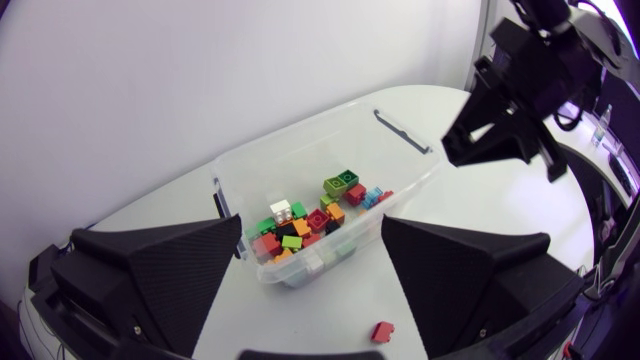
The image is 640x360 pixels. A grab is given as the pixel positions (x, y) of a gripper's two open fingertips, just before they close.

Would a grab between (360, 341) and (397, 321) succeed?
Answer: Yes

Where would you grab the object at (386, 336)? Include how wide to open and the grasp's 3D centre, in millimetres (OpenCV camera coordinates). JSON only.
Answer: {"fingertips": [[367, 328], [395, 337]], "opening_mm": 48, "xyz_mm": [106, 253, 255]}

